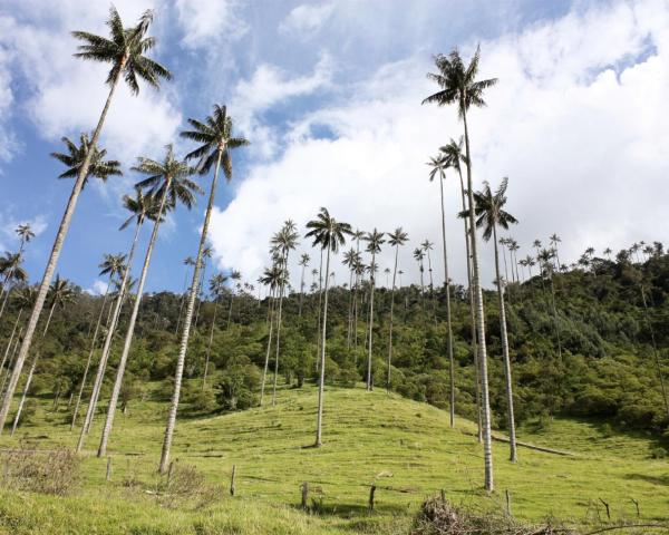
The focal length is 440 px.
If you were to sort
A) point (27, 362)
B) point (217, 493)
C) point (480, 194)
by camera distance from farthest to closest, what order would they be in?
point (27, 362) > point (480, 194) > point (217, 493)

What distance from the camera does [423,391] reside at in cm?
6400

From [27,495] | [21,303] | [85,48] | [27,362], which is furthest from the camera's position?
[27,362]

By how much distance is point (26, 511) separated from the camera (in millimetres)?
10516

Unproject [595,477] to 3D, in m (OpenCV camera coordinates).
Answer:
(16.45, 13.22, 27.59)

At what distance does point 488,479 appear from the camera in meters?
22.3

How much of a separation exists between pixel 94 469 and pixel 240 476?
8.23 meters

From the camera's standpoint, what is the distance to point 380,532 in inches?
552

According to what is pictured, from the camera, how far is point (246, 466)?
29.5m

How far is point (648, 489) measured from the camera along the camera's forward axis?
24.2 metres

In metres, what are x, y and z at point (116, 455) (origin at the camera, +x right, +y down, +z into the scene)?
(-16.51, 14.23, 33.22)

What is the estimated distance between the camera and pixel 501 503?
20.0 m

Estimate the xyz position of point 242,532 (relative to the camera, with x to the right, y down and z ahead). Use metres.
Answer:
(-2.24, 6.44, 10.66)

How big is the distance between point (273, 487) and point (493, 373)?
5652 cm

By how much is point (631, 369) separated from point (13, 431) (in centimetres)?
8415

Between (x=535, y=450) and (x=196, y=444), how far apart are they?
31029 millimetres

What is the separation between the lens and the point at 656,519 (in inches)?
704

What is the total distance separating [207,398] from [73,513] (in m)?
51.4

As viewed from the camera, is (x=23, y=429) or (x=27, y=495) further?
(x=23, y=429)

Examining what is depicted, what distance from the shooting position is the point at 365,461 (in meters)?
30.7

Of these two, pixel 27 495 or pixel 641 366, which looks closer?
pixel 27 495

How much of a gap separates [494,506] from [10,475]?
18707mm

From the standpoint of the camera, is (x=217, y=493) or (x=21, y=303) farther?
(x=21, y=303)
